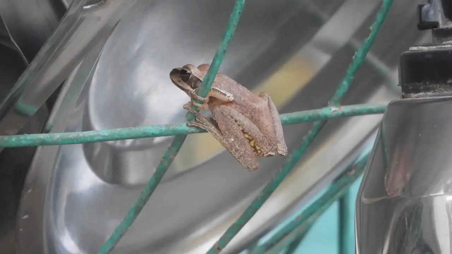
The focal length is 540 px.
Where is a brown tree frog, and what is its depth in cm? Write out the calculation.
Pixel: (233, 115)
Opposite edges: (175, 68), (284, 155)
Size in the image = sqrt((284 - 175)^2 + (155 - 68)^2) = 139 px
Actual size ≈ 5.0 cm
Depth = focal length * actual size / size in the image = 540 * 5.0 / 139 = 19.4 cm
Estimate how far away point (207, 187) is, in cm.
25.7
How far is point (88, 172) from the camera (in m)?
0.24
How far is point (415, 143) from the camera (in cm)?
15.1
